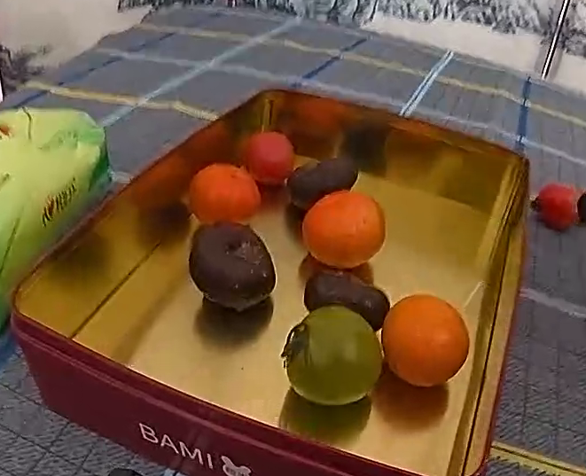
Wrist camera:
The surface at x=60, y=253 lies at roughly 209 mm from the camera.
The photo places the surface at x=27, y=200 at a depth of 241 mm.
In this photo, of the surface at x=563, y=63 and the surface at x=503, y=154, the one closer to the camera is the surface at x=503, y=154.
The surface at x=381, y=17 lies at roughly 776 mm from the camera.
